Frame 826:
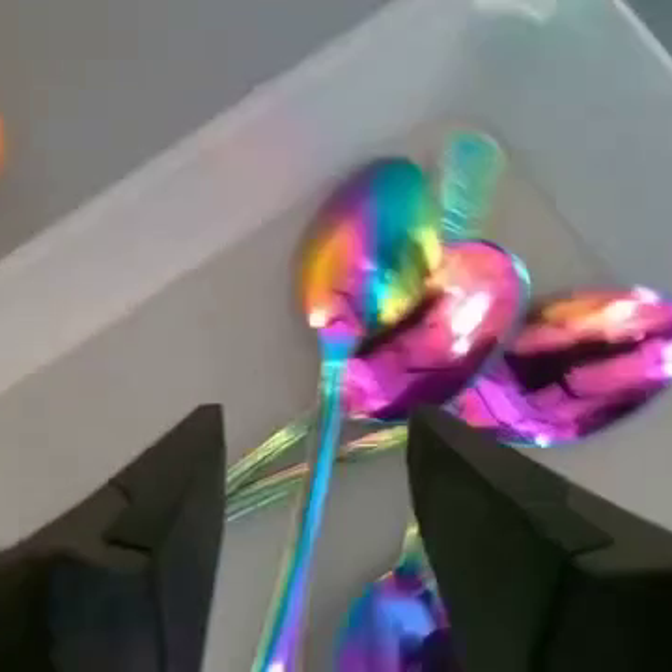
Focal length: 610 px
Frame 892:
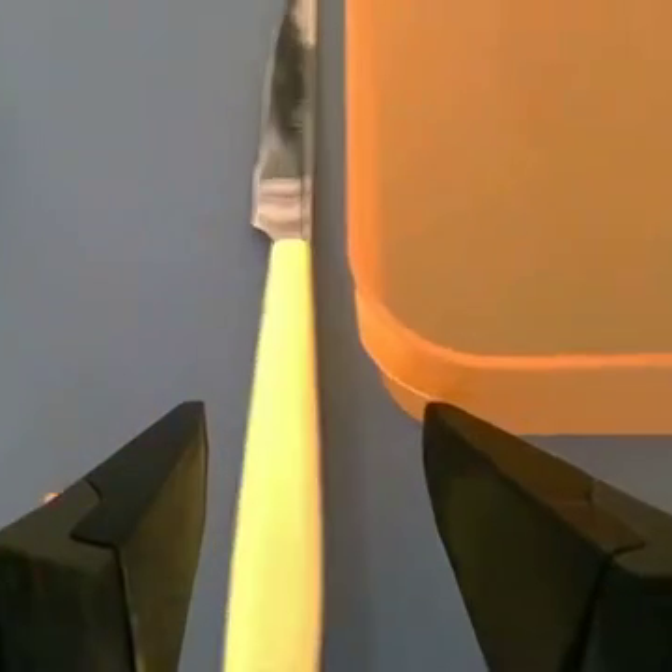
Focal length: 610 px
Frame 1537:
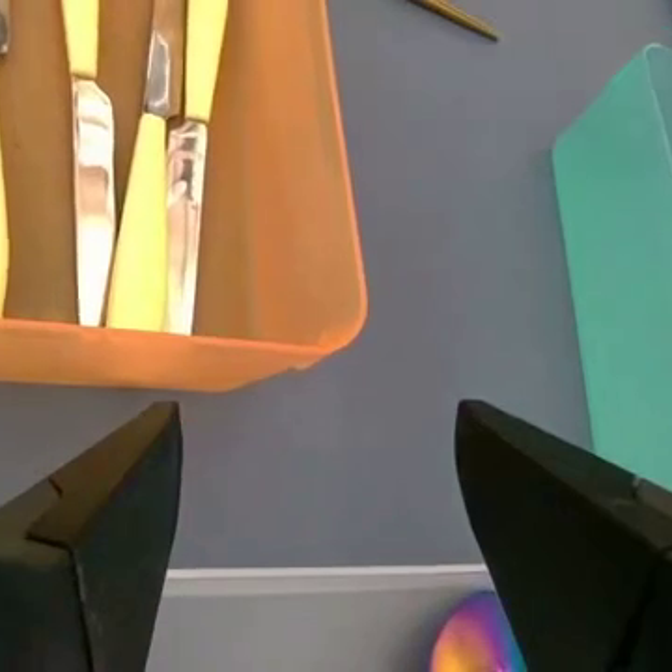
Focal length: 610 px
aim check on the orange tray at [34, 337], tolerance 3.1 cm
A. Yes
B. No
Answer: B
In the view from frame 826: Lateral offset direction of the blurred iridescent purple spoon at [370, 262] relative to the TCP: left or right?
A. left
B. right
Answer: B
